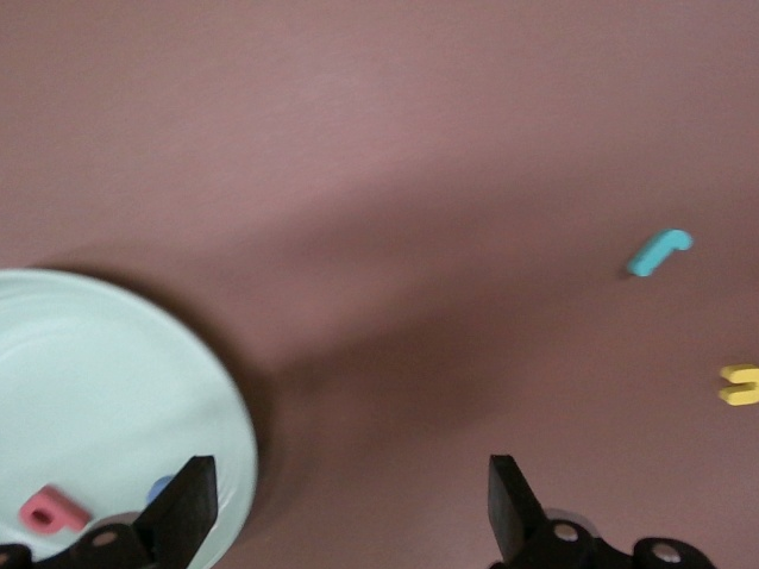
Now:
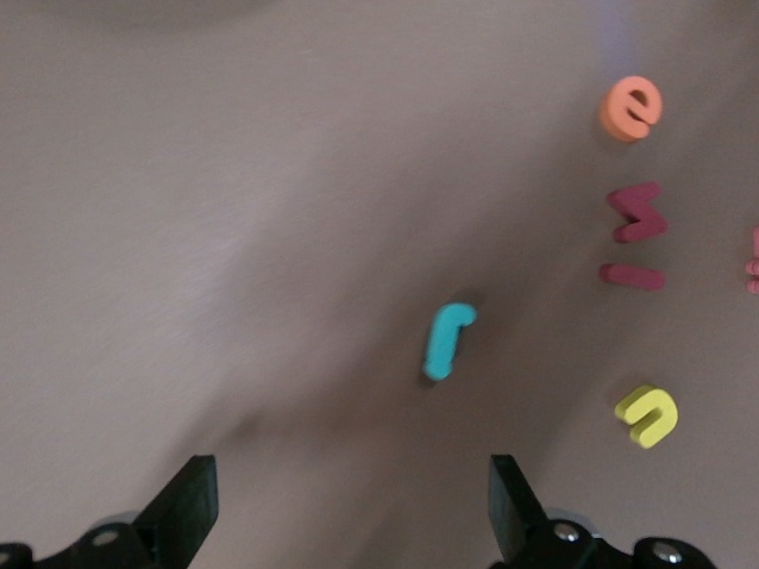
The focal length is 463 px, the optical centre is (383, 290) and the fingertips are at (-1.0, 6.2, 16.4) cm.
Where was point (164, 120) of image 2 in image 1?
out of view
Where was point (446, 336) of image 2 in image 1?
[660, 250]
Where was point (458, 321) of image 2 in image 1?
[675, 244]
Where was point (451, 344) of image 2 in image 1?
[661, 257]
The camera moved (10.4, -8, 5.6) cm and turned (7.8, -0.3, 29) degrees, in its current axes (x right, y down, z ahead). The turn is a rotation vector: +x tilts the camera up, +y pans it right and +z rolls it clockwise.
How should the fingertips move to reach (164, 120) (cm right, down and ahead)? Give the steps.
Same point in image 1: out of view, so can't triangulate
Depth by eye ≈ 18.2 cm
Right of the camera = (x - centre x) × depth / focal length = (164 - 383) × 18.2 / 463 = -8.6 cm
Down from the camera = (y - centre y) × depth / focal length = (120 - 290) × 18.2 / 463 = -6.7 cm
Offset = (right, down, depth) - fingertips = (-8.6, -6.7, 18.2) - (-1.0, 6.2, 16.4) = (-7.6, -12.9, 1.8) cm
Is that point where the fingertips would close? no
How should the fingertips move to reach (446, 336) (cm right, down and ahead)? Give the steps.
Same point in image 1: (660, 250)
Lens distortion: small
Corrected for the turn = (660, 250) rotated by (-7.8, 0.3, -29) degrees = (619, 183)
Shift in x = 619 - 446 = 173 px
Pixels from centre = 619 - 383 = 236 px
Depth = (focal length × move right - pixels from centre × move ahead) / shift = (463 × 10.4 - 236 × 5.6) / 173 = (4815.2 - 1321.6) / 173 = 3493.6 / 173 = 20.2 cm
Right of the camera = (x - centre x) × depth / focal length = (446 - 383) × 20.2 / 463 = 2.7 cm
Down from the camera = (y - centre y) × depth / focal length = (336 - 290) × 20.2 / 463 = 2.0 cm
Offset = (right, down, depth) - fingertips = (2.7, 2.0, 20.2) - (-1.0, 6.2, 16.4) = (3.7, -4.2, 3.8) cm
Is that point where the fingertips would close? no
